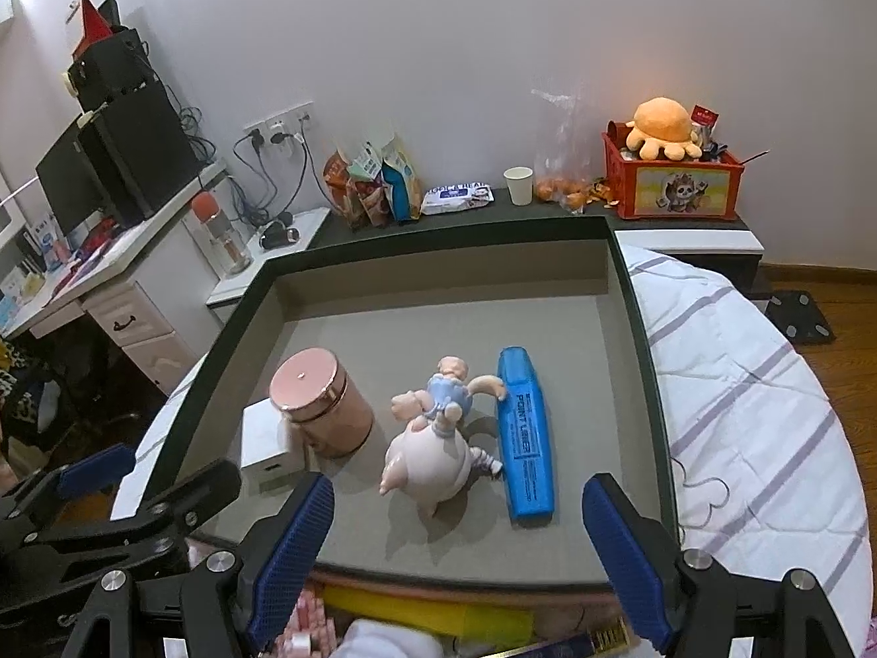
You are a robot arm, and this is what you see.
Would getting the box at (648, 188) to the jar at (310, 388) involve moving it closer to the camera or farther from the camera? Closer.
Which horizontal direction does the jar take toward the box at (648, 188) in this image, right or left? Right.
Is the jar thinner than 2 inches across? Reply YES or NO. YES.
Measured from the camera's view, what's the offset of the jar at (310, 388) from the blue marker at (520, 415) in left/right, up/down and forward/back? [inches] Left: 4.5 inches, up: 0.6 inches and back: 0.3 inches.
